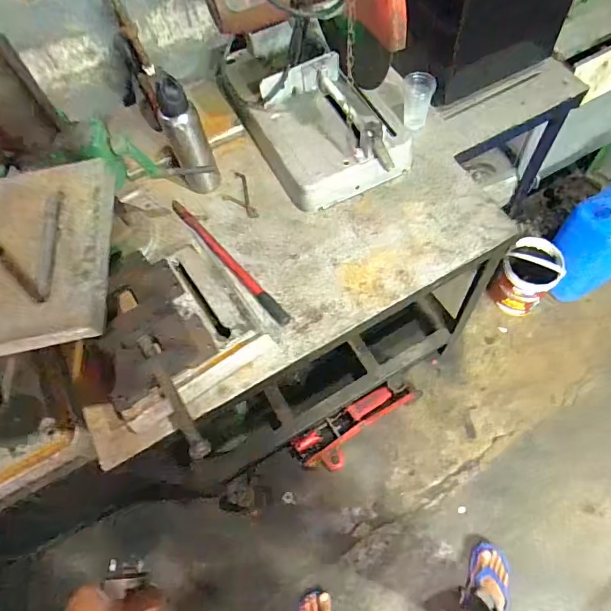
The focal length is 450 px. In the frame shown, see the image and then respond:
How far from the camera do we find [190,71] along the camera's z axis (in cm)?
117.3

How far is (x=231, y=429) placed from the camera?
1409 millimetres

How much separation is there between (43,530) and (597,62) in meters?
1.882

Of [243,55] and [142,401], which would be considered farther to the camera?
[243,55]

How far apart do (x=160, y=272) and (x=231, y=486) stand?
2.745 feet

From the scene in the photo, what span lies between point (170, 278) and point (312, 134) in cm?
42.5

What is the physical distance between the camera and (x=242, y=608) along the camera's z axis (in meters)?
1.283

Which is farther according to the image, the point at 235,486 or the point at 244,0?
the point at 235,486

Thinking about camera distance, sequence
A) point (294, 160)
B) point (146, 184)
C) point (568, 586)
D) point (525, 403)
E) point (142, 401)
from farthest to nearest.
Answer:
point (525, 403) → point (568, 586) → point (146, 184) → point (294, 160) → point (142, 401)

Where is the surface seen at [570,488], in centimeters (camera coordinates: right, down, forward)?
(81.0, 56.0, 132.3)

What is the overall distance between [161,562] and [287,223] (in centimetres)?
105.8

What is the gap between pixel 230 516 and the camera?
1364mm

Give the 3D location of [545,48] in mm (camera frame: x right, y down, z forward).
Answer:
(550, -586, 1032)

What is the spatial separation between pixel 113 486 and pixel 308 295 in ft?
2.970

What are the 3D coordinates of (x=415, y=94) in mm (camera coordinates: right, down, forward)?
(240, -456, 991)

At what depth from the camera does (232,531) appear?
1.353 meters

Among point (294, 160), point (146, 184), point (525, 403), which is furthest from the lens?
point (525, 403)

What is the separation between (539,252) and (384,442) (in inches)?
30.27

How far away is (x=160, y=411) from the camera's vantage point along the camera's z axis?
2.469 feet

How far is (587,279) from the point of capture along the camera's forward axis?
4.582 feet

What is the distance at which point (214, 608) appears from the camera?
129.0 cm

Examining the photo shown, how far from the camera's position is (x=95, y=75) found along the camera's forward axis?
1.088 metres

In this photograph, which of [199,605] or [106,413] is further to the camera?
[199,605]
